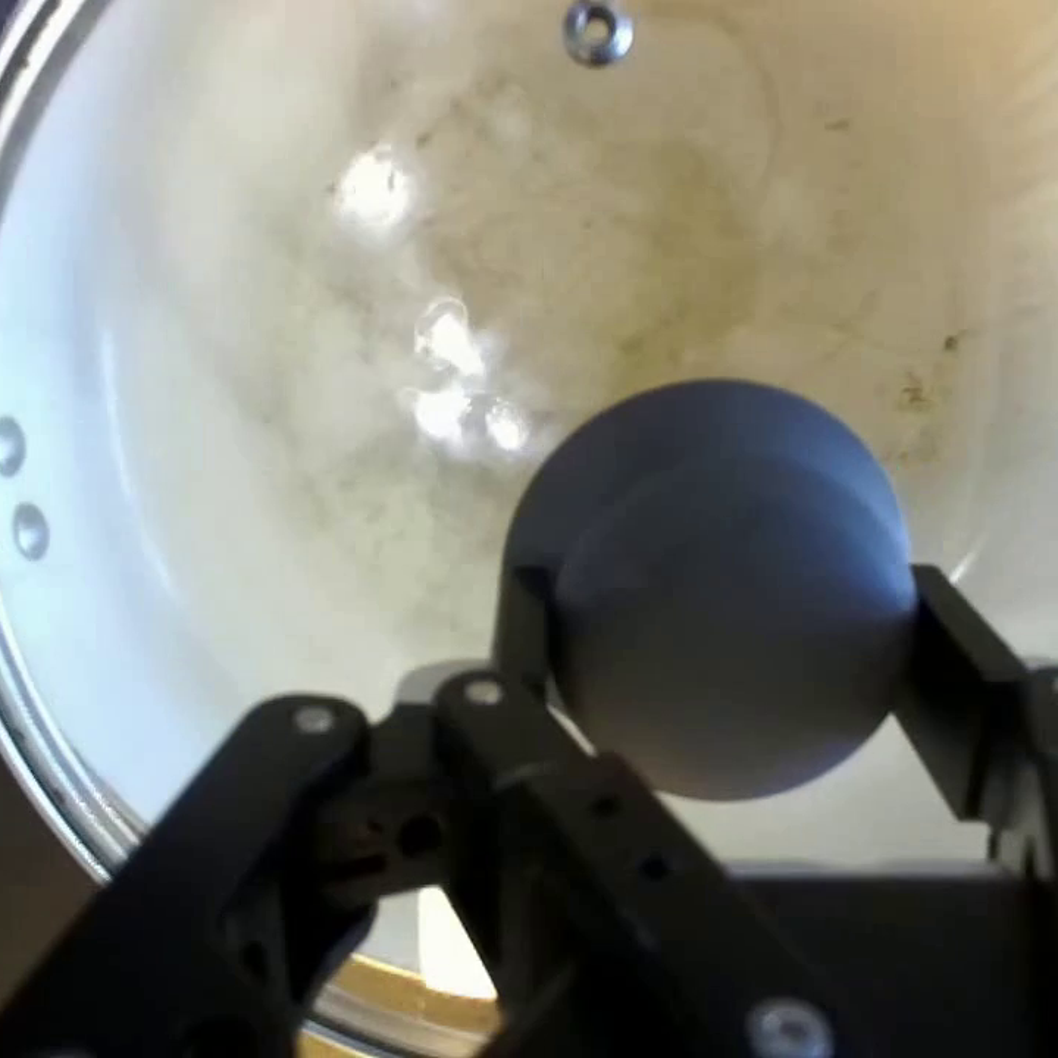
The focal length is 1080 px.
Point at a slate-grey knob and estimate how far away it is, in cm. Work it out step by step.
Position in the image: (733, 626)
Opposite edges: (543, 467), (895, 705)
Size in pixels = sqrt((895 - 543)^2 + (705 - 467)^2) = 425 px
Physical size ≈ 6.2 cm
Distance = focal length * physical size / size in pixels = 1080 * 6.2 / 425 = 15.8 cm
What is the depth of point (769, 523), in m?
0.147
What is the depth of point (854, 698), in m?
0.149
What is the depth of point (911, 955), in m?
0.087
